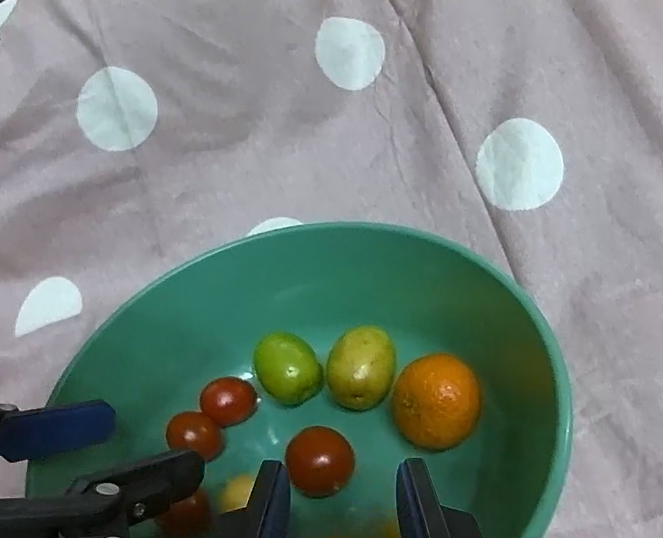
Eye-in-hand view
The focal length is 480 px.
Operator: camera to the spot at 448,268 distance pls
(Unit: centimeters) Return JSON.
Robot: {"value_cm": 20.3}
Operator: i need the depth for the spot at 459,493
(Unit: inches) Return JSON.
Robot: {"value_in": 7.2}
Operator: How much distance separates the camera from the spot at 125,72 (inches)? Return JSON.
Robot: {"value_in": 12.9}
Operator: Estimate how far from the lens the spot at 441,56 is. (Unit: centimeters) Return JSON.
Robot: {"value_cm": 34.4}
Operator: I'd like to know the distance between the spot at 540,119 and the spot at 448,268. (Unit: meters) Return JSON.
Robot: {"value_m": 0.183}
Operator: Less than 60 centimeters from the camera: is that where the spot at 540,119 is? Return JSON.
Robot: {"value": true}
